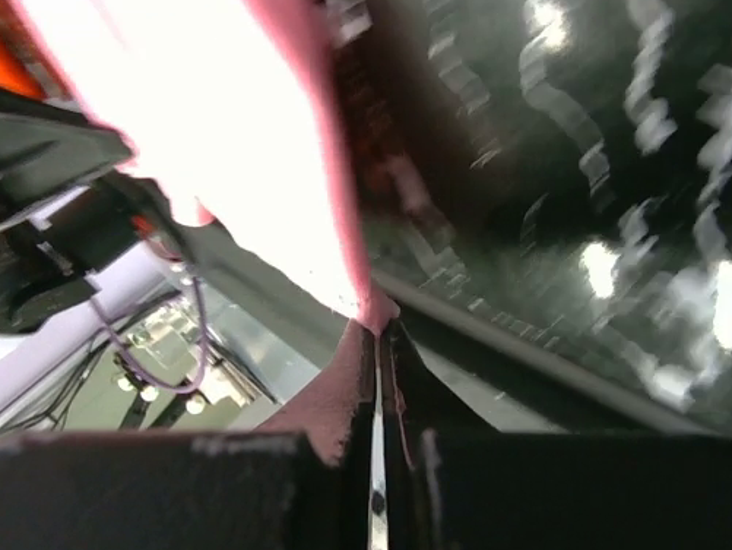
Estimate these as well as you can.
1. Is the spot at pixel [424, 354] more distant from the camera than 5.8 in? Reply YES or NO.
YES
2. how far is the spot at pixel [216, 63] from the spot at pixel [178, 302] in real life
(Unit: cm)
78.6 cm
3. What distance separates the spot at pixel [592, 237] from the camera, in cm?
9.7 cm
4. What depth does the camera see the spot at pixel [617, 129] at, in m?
0.078 m
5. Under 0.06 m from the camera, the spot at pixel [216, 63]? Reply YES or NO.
NO
